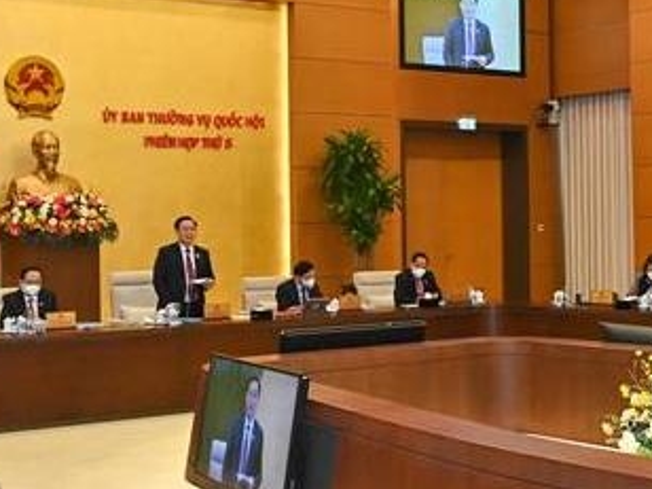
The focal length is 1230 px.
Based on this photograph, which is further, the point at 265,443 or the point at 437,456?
the point at 265,443

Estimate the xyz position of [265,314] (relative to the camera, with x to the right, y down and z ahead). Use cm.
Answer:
(-42, 49, 862)

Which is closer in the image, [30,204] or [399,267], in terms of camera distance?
[30,204]

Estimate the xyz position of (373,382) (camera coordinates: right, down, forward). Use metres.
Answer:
(0.26, 0.75, 6.69)

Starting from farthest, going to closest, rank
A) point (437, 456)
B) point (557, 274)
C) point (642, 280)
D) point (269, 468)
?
point (557, 274) > point (642, 280) > point (269, 468) > point (437, 456)

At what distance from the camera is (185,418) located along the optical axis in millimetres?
7906

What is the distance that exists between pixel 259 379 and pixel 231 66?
6.64 metres

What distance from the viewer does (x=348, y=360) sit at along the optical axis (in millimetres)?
6540

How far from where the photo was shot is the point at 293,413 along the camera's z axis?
4.88 metres

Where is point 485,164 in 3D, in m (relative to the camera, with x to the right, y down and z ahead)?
(1.79, -0.89, 13.78)

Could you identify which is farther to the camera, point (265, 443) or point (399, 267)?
point (399, 267)

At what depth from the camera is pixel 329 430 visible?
4.77m

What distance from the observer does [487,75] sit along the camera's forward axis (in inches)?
522

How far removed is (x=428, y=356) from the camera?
22.9ft

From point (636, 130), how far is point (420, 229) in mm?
2523

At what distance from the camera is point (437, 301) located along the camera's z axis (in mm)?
9551

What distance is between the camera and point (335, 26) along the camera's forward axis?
11821mm

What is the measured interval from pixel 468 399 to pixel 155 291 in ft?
9.50

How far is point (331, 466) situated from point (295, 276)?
4.51 m

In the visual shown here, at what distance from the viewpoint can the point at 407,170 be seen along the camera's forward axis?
518 inches

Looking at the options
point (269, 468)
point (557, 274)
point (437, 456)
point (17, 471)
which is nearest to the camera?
point (437, 456)

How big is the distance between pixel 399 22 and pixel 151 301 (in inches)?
185

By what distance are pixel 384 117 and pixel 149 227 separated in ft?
8.65
